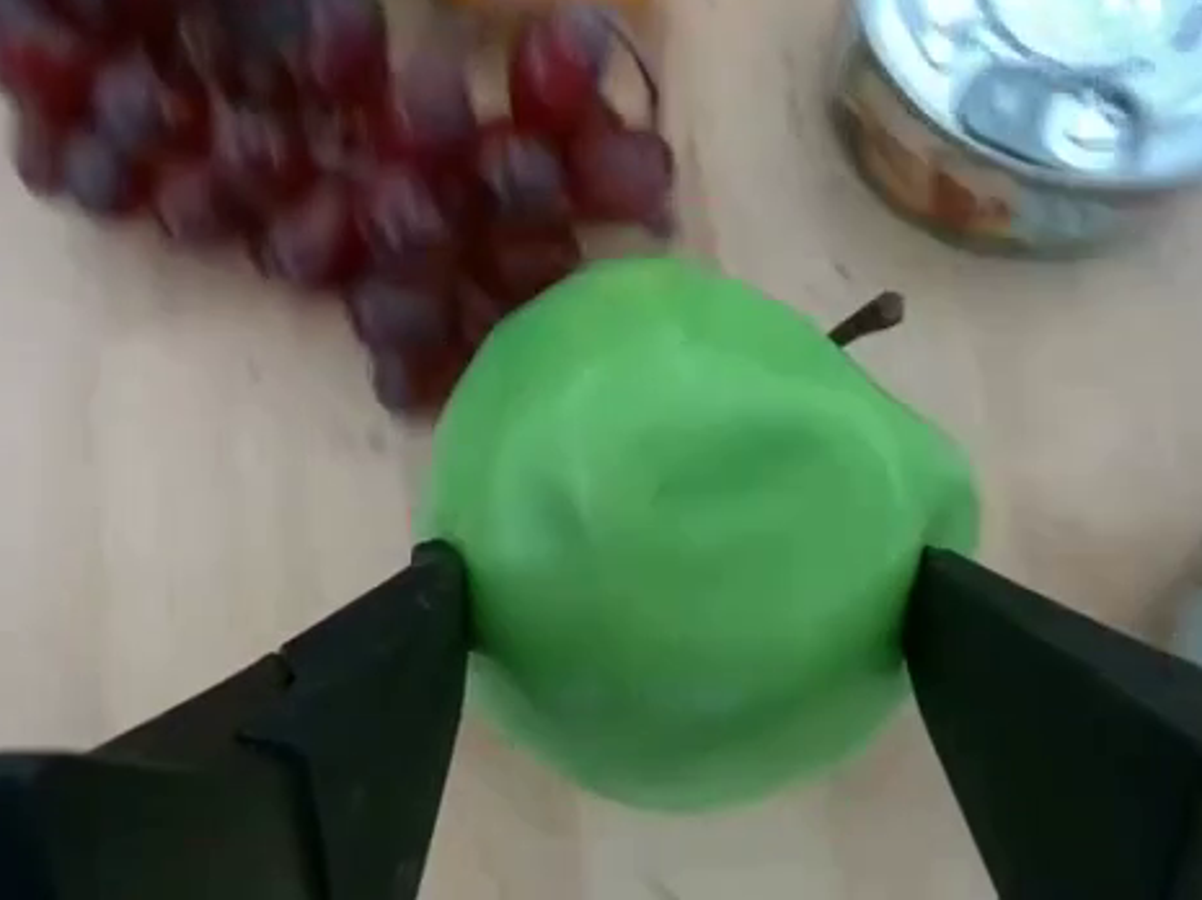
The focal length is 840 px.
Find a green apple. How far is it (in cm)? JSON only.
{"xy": [688, 565], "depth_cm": 9.2}
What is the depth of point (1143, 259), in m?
0.170
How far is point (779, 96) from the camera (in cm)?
18.1
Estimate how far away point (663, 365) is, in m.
0.097
